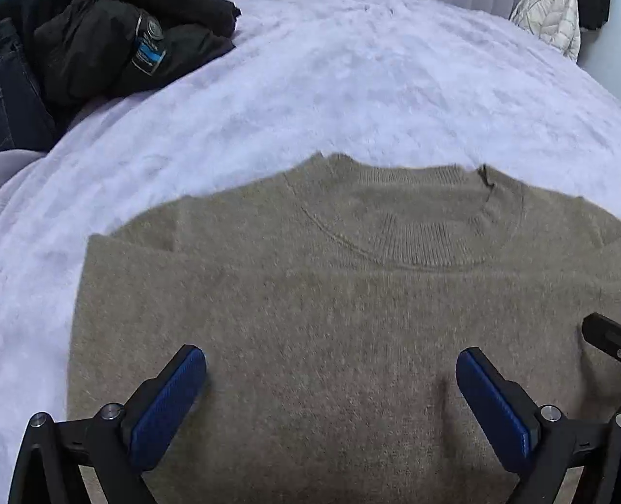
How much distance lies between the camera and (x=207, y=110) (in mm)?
285

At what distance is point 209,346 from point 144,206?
13.4 cm

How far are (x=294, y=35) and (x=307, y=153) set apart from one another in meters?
0.400

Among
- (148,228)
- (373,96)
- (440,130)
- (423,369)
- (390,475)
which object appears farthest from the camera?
(373,96)

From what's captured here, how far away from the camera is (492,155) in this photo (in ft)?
0.741

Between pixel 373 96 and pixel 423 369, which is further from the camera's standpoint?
pixel 373 96

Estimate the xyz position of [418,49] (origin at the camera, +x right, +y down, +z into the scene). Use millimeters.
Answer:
(172, -337, 389)

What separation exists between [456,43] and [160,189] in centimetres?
60.2

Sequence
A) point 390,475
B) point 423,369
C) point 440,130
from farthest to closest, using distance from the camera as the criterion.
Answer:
point 440,130
point 423,369
point 390,475

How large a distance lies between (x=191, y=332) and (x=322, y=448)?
0.276 feet

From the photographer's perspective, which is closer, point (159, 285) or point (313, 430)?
point (313, 430)

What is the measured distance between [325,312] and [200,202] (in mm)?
110

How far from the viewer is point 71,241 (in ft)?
0.611

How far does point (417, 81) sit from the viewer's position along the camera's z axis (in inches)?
11.66

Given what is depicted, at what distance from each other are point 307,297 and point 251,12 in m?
0.865

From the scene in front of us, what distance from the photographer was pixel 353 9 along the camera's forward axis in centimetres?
56.5

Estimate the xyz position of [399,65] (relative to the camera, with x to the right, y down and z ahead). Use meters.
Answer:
(0.111, -0.244, 0.325)

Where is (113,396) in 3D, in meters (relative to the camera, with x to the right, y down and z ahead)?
(-0.103, 0.073, 0.117)

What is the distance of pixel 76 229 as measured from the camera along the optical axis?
194 millimetres

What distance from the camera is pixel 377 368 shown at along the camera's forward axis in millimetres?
128

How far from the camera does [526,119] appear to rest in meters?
0.269

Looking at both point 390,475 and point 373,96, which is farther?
point 373,96

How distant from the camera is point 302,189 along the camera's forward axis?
0.614 feet
